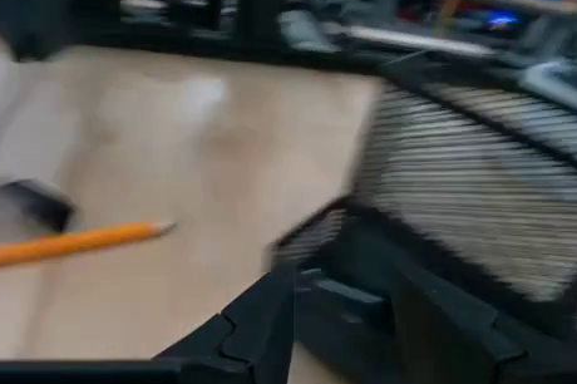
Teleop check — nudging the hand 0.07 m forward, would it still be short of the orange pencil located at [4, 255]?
no
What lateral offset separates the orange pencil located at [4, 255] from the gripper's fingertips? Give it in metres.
0.137 m to the left
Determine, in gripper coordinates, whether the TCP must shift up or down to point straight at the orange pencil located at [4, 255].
down
